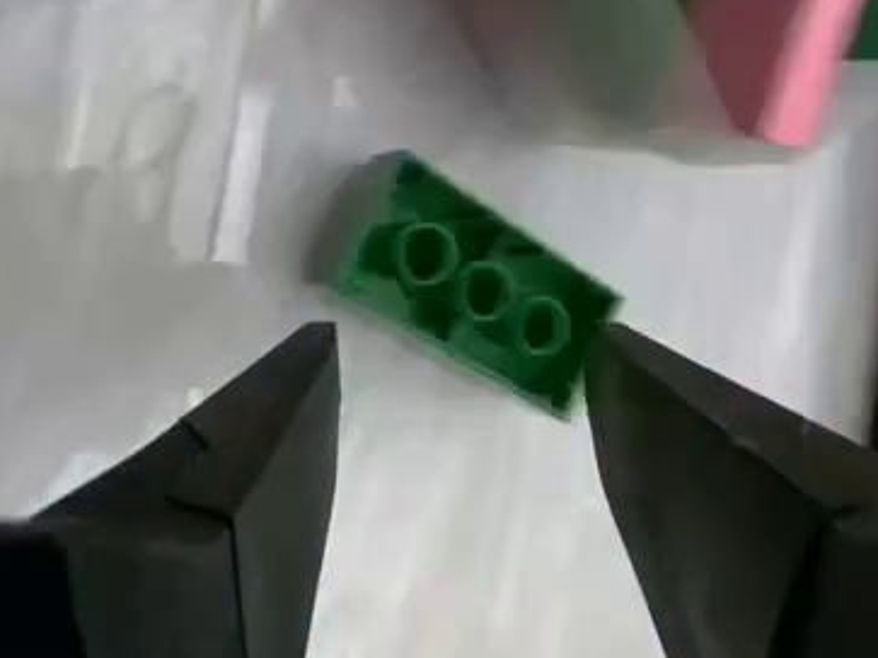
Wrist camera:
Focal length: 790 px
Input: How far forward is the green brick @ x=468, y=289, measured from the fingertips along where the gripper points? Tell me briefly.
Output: The approach-axis offset between the TCP and the green brick @ x=468, y=289 is 6.1 cm.
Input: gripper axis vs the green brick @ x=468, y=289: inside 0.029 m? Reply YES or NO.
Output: YES
